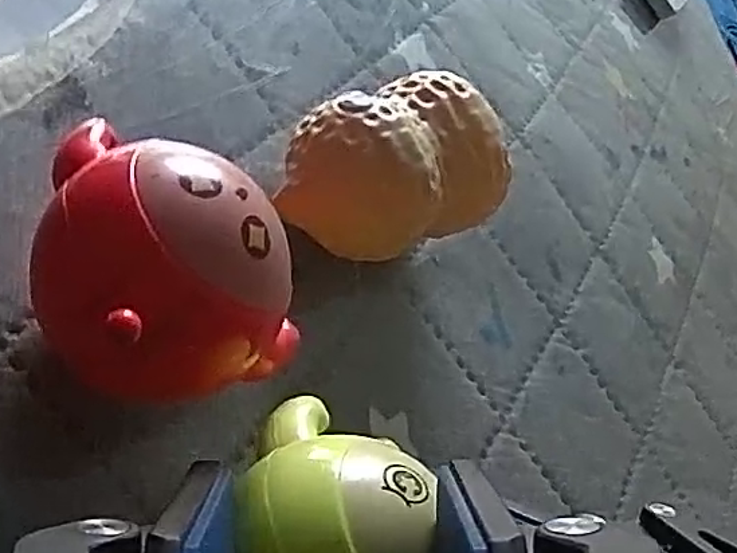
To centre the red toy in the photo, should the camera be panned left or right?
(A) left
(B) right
A
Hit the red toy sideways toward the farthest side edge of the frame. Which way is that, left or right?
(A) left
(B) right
B
